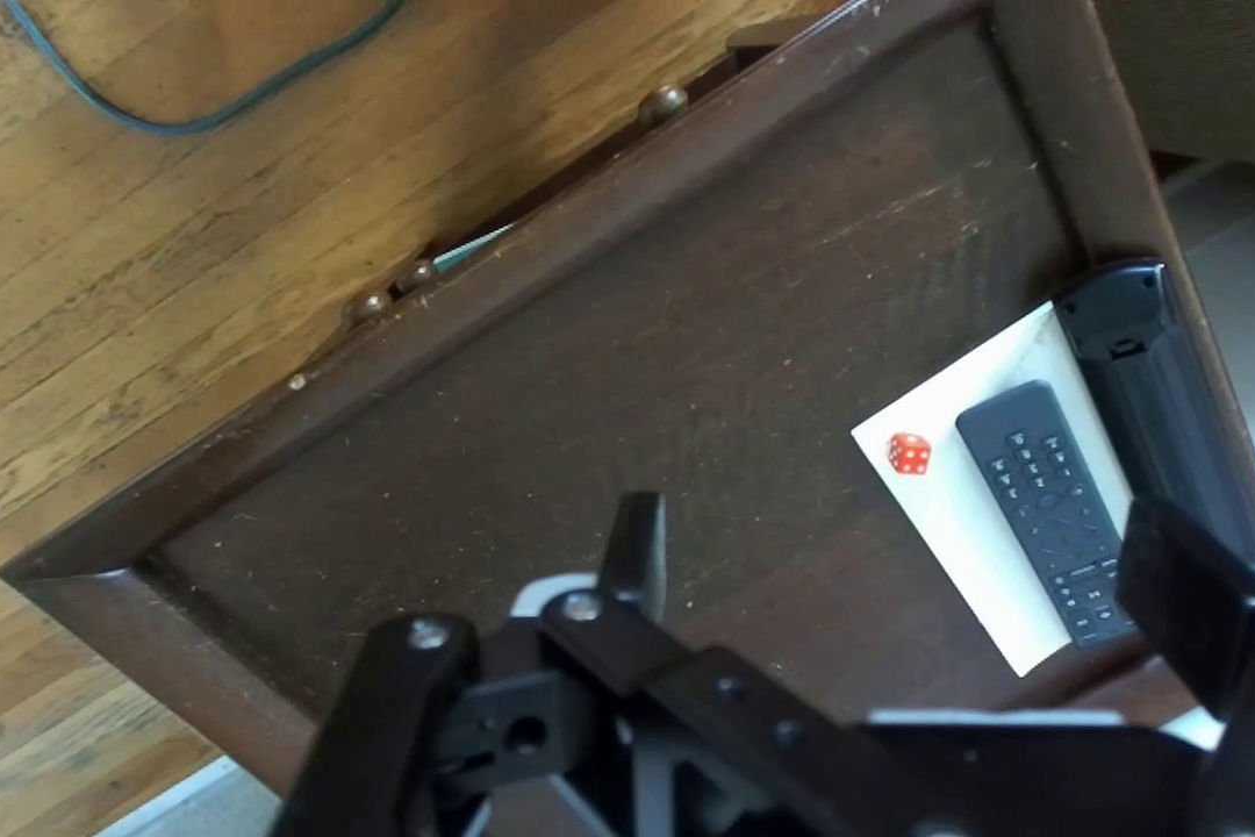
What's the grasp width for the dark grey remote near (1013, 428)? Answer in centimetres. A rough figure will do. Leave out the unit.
4

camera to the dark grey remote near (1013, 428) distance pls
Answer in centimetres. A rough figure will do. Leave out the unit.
39

